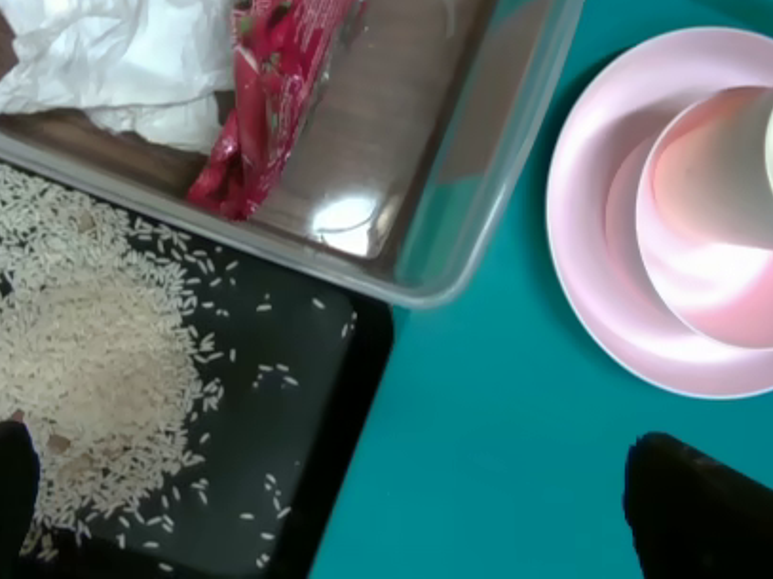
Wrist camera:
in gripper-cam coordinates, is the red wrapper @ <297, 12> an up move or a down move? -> Up
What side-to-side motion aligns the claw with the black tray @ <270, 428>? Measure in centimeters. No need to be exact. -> 3 centimeters left
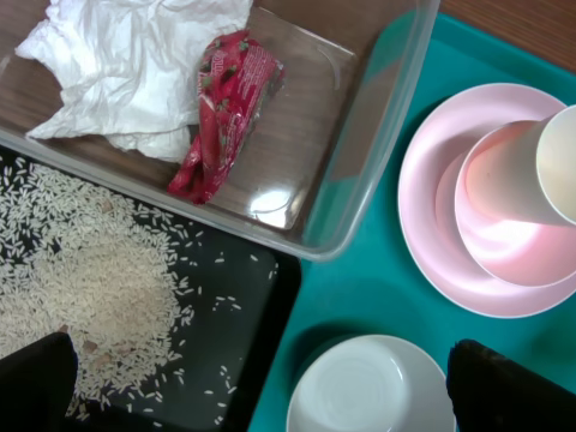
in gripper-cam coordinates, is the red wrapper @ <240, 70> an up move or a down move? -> Up
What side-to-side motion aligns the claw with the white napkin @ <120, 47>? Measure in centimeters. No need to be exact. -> 10 centimeters left
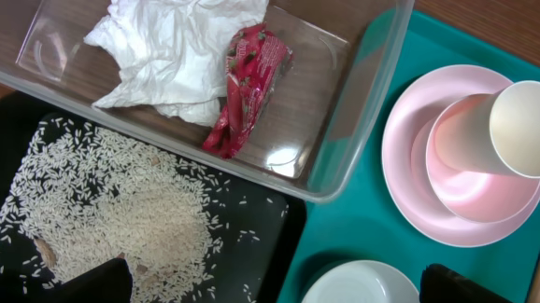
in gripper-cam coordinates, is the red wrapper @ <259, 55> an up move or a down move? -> Up
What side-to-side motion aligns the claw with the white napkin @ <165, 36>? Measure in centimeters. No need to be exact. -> 10 centimeters left
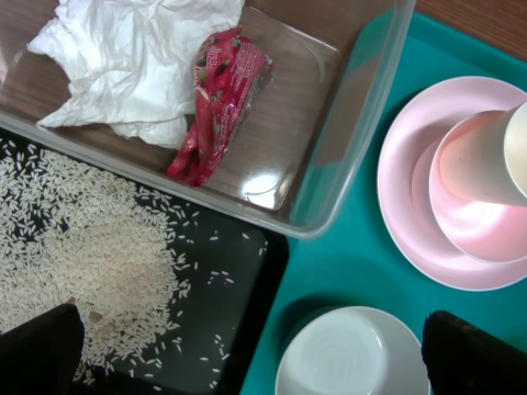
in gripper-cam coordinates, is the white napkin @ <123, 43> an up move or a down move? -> Up
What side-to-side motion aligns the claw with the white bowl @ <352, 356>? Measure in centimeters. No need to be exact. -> 9 centimeters right
